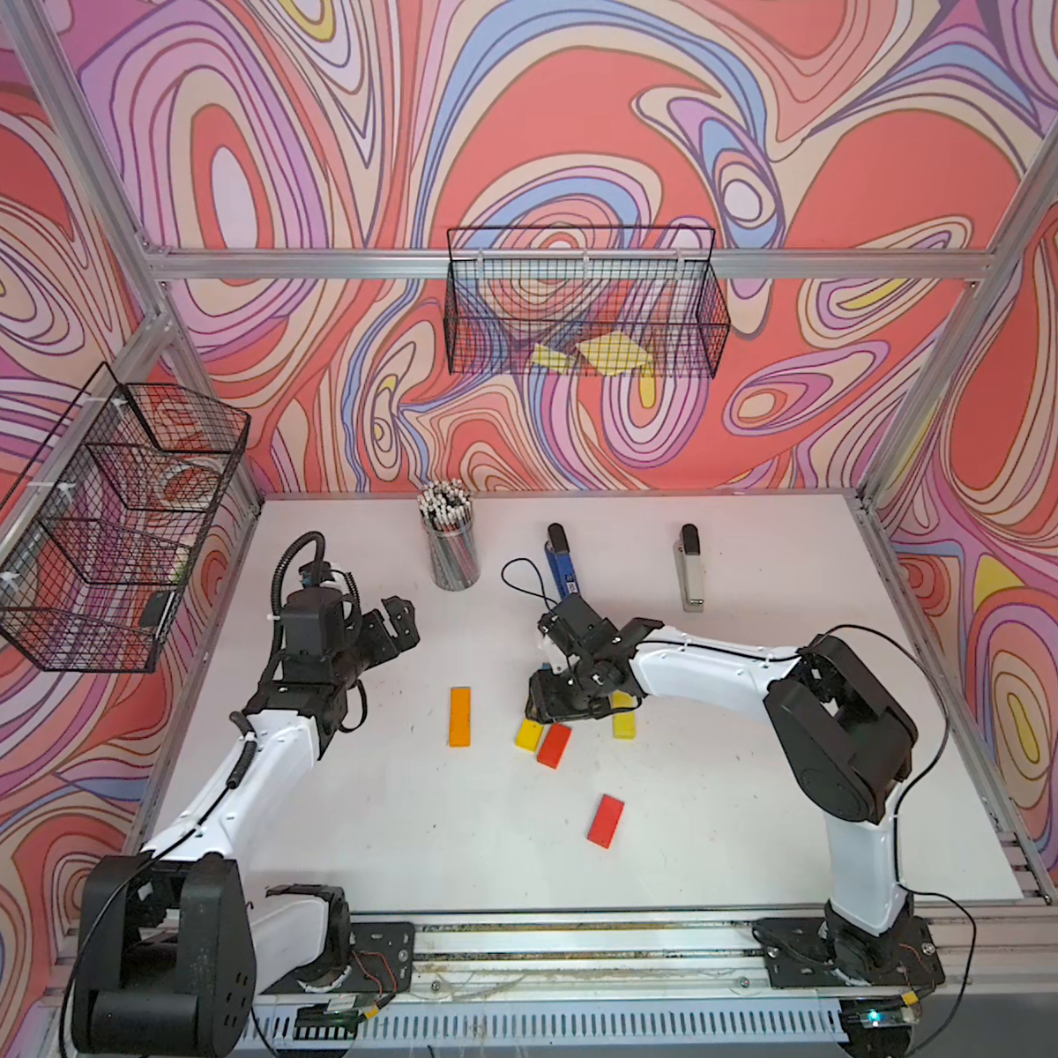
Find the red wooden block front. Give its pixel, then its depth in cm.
(601, 831), 83.8 cm
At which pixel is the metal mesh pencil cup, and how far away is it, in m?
(447, 508), 0.956 m
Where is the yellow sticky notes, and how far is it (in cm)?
(616, 354), 92.9 cm
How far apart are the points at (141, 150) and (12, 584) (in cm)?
56.6
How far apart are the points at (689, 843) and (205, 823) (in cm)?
60.4
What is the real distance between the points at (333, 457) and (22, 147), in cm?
58.5
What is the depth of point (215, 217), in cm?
87.8
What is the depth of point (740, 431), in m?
1.18
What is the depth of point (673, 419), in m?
1.15
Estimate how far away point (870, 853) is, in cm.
57.0
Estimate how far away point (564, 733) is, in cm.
92.3
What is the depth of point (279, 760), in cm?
53.9
